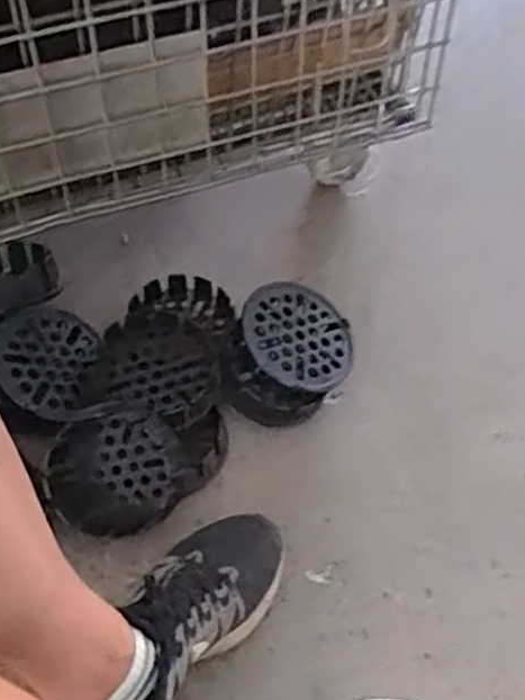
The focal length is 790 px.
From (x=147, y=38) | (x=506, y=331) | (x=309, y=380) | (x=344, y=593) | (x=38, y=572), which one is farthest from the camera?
(x=506, y=331)

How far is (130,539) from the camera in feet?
2.558

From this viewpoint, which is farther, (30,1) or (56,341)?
(56,341)

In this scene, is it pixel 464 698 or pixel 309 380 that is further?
pixel 309 380

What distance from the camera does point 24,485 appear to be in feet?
1.616

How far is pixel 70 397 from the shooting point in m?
0.819

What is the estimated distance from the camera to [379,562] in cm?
78.4

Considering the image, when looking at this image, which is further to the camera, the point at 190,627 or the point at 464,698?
the point at 464,698

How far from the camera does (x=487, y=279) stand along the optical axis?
999mm

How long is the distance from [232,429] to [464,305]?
1.109 ft

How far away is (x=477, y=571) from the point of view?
78.0cm

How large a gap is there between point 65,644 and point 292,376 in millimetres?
378

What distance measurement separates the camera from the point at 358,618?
2.465 feet

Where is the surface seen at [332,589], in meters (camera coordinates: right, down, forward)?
(0.070, 0.239, 0.766)

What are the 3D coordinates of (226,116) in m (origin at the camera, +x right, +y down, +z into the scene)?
(-0.035, -0.225, 0.792)

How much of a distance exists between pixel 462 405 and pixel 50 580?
51.8 cm

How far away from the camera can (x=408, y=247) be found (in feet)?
3.368

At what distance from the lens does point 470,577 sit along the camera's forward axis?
777 millimetres

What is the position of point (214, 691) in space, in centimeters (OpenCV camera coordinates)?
(-4.6, 32.4, 72.1)

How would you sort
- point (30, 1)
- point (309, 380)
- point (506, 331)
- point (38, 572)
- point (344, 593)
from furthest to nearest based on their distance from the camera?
point (506, 331) > point (309, 380) > point (344, 593) > point (30, 1) > point (38, 572)

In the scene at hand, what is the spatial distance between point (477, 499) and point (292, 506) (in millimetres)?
197

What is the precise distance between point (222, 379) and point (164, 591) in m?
0.243

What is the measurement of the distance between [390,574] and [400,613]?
0.040 m
